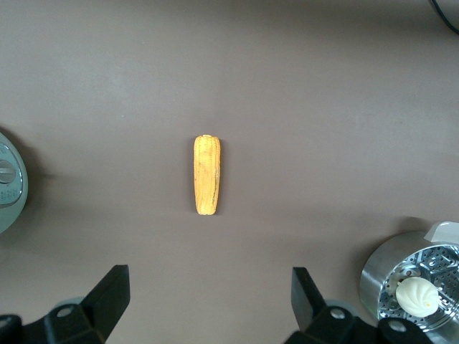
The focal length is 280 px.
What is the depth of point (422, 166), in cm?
56.6
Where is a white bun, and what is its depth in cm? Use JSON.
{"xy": [416, 294], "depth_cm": 55.3}
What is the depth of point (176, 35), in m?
0.53
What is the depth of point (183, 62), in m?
0.54
